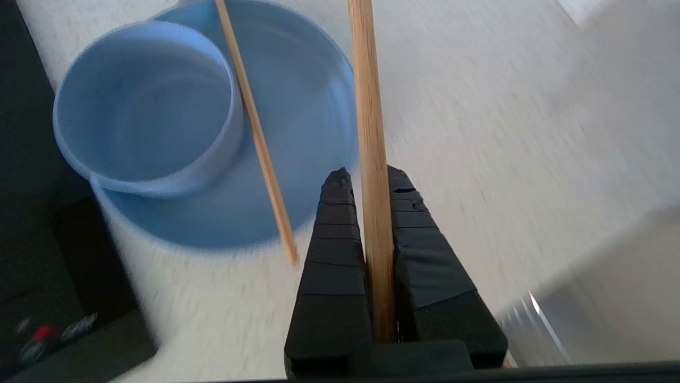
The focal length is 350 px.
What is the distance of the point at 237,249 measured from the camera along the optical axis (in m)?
0.23

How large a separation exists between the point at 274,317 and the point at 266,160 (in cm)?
11.2

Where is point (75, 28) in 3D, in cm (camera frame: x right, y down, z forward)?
(-22.9, -14.6, 30.1)

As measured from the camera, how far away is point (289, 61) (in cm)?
27.9

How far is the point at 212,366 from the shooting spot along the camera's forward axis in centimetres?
23.5

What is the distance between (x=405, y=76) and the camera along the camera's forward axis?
28.6cm

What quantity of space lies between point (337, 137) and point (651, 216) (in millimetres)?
231

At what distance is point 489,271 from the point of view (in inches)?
9.67

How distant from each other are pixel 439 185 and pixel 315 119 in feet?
0.36

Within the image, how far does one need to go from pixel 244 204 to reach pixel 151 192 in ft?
0.20

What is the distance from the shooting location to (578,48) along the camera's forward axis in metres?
0.29

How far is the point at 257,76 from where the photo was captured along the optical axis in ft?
0.91

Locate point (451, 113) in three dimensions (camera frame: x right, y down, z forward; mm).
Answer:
(90, -67, 278)

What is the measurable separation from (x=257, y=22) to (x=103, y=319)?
24.5cm

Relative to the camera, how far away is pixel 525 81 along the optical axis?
27.9cm

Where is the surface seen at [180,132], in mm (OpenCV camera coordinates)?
(-122, -50, 268)

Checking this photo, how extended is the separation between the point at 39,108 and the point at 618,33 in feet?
1.57

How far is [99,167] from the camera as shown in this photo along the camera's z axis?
0.24 metres
